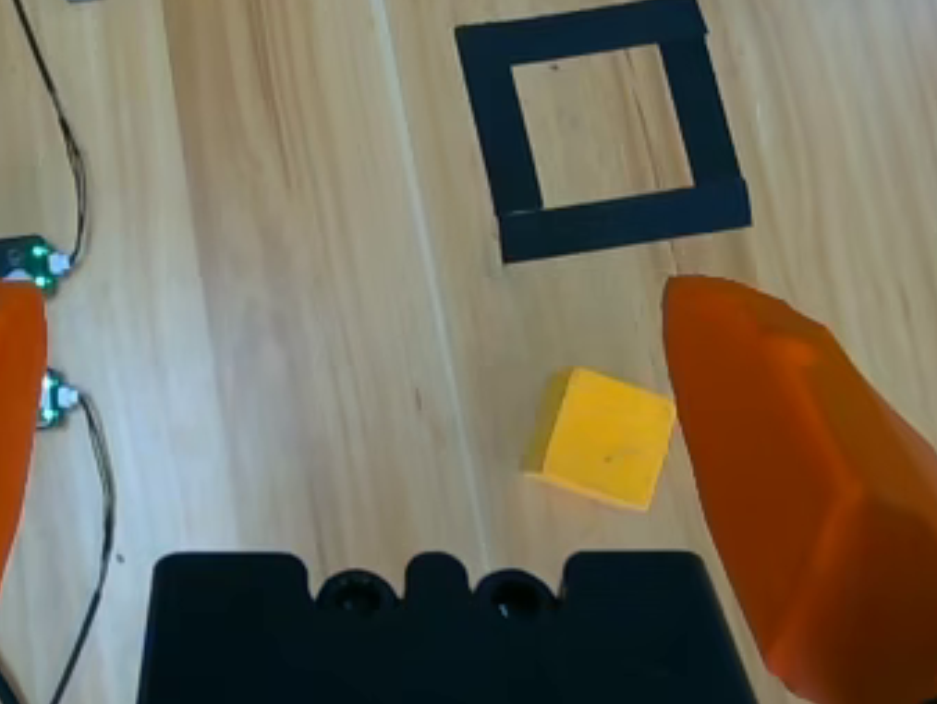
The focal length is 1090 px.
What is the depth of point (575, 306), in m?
0.428
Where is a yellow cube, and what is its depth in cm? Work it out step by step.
Position in the image: (605, 428)
Endpoints: (545, 420), (664, 457)
Apparent size = √((664 − 545)² + (457 − 420)²) = 125 px
Actual size ≈ 4.3 cm
Depth = focal length × actual size ÷ apparent size = 1090 × 4.3 ÷ 125 = 37.5 cm
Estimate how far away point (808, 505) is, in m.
0.109
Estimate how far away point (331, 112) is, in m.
0.444
